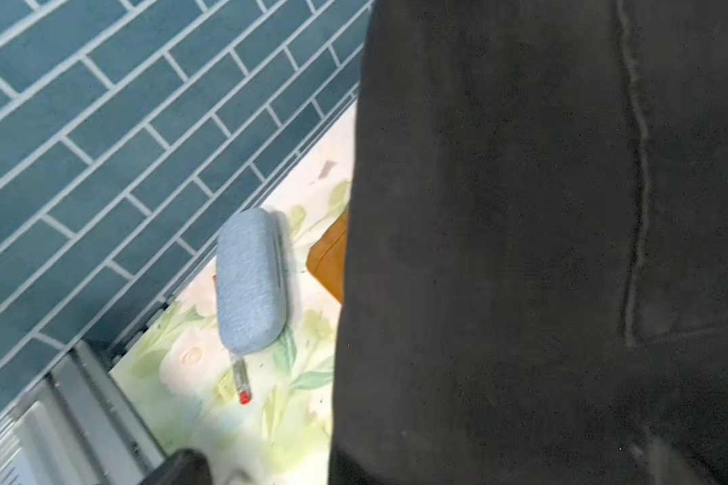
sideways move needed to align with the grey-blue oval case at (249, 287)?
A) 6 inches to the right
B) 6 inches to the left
B) 6 inches to the left
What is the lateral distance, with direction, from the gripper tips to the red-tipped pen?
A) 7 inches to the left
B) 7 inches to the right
A) 7 inches to the left
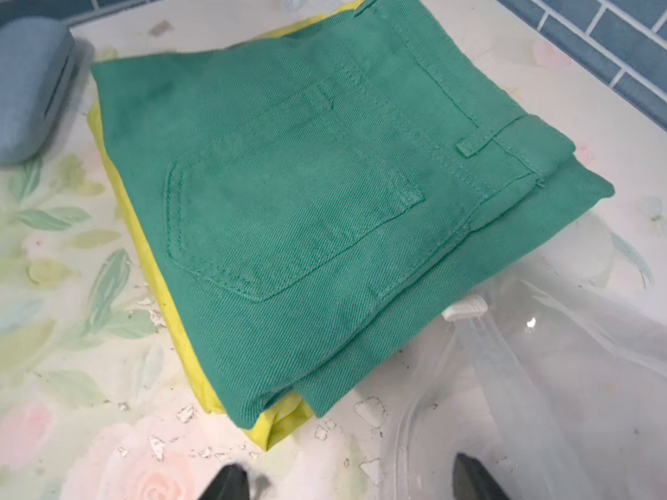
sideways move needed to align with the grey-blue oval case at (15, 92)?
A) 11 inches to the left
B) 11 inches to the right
A) 11 inches to the left
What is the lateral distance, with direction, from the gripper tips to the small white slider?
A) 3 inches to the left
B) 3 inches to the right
B) 3 inches to the right
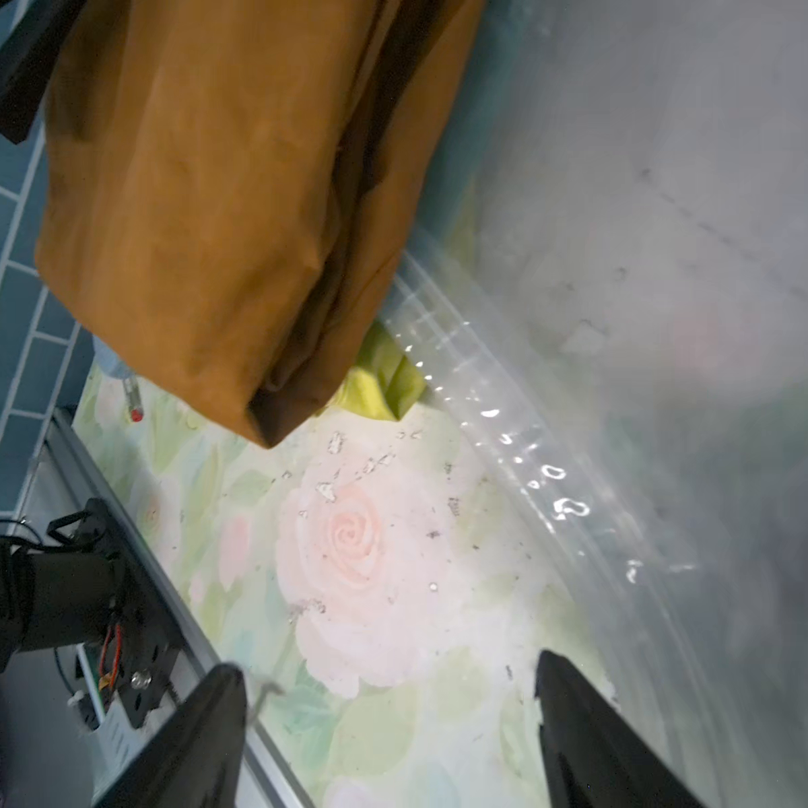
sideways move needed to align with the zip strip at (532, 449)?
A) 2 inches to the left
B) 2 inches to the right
B) 2 inches to the right
